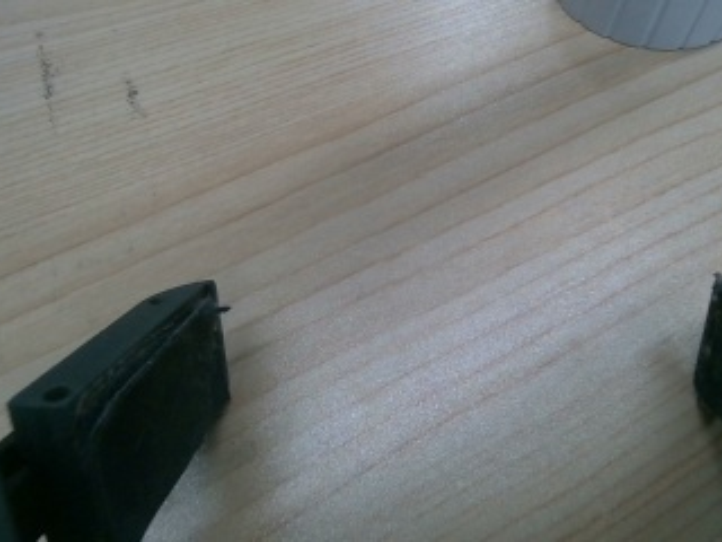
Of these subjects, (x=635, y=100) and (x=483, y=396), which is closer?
(x=483, y=396)

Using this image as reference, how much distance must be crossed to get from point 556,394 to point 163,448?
6.9 cm

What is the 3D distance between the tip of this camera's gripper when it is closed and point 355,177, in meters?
0.038

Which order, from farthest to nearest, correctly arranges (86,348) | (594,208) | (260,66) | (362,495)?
(260,66) > (594,208) > (362,495) > (86,348)

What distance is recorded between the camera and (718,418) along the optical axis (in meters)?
0.087

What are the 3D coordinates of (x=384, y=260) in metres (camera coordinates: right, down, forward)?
(0.006, -0.002, 0.109)

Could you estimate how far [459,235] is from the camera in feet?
0.362

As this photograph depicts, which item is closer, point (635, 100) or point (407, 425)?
point (407, 425)

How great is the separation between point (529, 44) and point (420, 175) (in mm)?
56

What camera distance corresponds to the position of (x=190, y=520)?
0.295ft

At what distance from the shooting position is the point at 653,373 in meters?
0.092

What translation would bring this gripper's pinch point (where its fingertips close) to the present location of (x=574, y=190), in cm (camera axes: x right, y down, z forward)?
(3.1, -2.7, 0.0)

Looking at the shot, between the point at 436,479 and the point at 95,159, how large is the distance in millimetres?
113

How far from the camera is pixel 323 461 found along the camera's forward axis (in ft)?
0.301

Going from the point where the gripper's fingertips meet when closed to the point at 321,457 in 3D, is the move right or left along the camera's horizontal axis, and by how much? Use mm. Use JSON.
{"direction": "left", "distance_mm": 27}

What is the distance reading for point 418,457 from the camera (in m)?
0.090

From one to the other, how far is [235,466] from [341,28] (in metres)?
0.121

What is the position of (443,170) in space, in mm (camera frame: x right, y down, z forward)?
(20, -25, 119)

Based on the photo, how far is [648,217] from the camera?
10.7 cm

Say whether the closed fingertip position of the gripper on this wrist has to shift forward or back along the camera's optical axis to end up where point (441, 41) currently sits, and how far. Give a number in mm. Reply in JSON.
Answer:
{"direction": "forward", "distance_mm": 27}

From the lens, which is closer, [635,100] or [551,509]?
[551,509]

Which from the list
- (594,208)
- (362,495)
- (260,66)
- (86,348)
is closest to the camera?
(86,348)

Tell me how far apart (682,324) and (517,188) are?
46mm

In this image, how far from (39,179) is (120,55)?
45 mm

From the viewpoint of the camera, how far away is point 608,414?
0.294 ft

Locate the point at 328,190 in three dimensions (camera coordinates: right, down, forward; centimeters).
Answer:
(-0.8, -1.9, 11.9)

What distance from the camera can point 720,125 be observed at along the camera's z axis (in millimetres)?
117
